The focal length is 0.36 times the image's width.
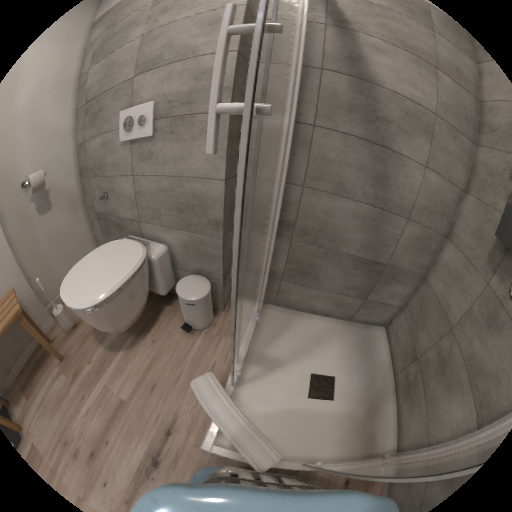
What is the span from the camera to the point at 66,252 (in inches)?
32.64

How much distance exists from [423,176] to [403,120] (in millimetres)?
244

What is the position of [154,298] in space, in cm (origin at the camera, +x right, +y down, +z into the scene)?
(-65.1, 27.2, 105.1)

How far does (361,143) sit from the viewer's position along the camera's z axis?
527 mm

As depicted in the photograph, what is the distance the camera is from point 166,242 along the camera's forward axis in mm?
872

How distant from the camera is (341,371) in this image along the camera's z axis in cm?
75.3

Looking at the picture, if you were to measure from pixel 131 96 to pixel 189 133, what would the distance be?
1.356ft

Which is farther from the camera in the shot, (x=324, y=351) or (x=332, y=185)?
(x=324, y=351)

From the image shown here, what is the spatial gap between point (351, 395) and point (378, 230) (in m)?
0.790

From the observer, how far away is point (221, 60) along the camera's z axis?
13.2cm

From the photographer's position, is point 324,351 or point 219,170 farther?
point 324,351

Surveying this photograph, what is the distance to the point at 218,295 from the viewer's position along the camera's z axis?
0.983 meters

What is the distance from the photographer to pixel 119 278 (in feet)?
1.883

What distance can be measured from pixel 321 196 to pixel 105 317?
0.982m

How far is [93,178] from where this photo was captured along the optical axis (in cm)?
77.0

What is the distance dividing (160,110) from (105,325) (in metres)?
0.895

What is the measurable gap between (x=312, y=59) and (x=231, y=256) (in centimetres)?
98.2

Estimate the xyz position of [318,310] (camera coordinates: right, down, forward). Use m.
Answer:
(0.371, 0.324, 1.031)

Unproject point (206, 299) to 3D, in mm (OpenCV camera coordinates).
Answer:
(-230, 203, 830)

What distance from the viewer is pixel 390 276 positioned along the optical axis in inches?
30.86

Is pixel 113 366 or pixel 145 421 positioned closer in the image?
pixel 145 421
